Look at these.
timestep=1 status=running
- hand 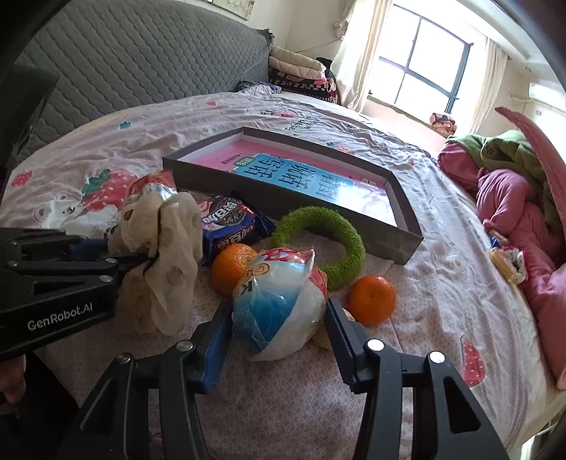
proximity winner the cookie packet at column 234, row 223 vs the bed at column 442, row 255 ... cookie packet
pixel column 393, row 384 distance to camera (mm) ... 51
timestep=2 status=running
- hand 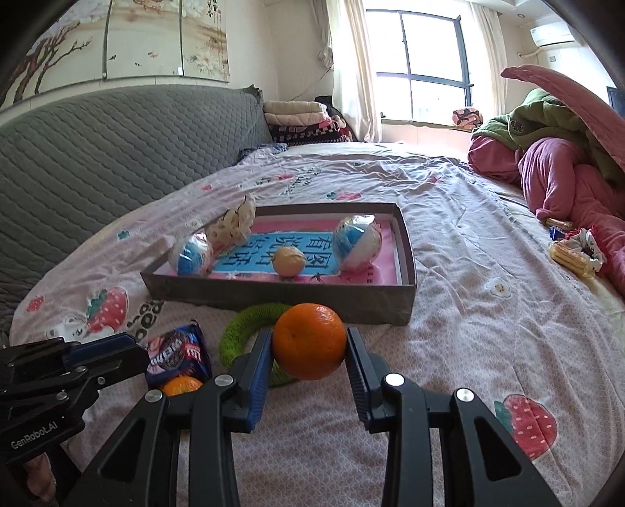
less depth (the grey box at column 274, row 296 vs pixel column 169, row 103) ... grey box at column 274, row 296
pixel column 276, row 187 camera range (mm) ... 592
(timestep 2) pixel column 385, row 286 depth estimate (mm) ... 170
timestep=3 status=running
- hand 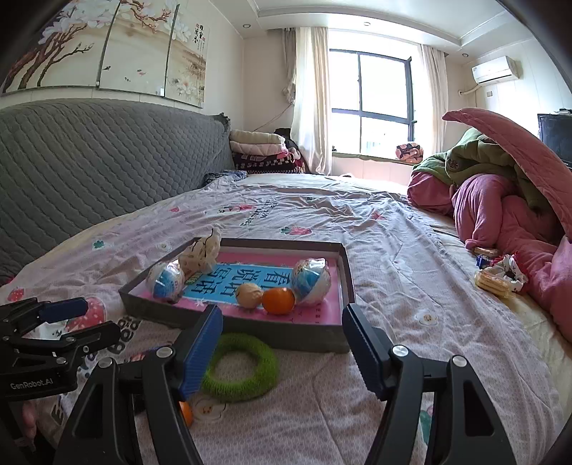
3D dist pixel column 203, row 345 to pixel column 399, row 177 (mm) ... 3189
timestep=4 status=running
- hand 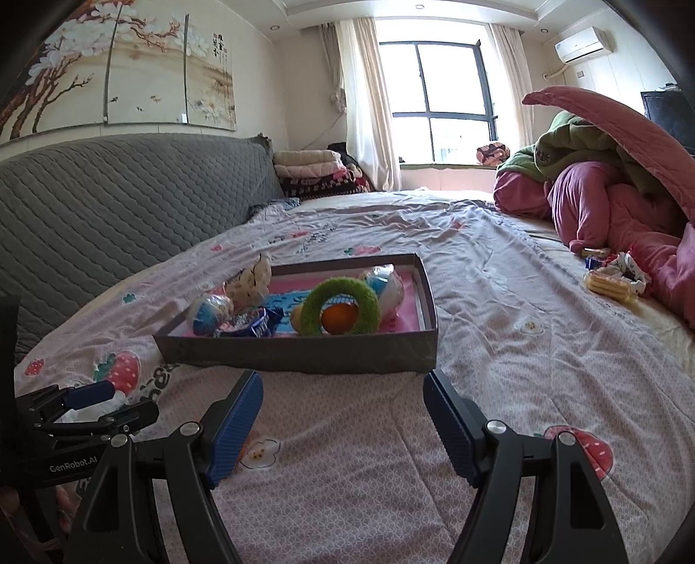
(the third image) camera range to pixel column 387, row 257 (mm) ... 395
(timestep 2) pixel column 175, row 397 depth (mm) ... 70
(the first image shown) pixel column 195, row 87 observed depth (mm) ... 804
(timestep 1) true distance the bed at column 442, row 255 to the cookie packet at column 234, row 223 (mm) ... 281
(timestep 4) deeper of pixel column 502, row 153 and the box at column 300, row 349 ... pixel column 502, row 153
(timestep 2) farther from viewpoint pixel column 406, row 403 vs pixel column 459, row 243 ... pixel column 459, row 243
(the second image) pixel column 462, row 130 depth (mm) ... 2060
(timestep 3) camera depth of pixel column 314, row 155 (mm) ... 2535
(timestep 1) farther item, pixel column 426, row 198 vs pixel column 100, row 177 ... pixel column 426, row 198
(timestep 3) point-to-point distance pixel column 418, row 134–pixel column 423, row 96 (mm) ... 667
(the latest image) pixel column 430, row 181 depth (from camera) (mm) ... 2617
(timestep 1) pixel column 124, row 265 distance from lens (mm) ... 91
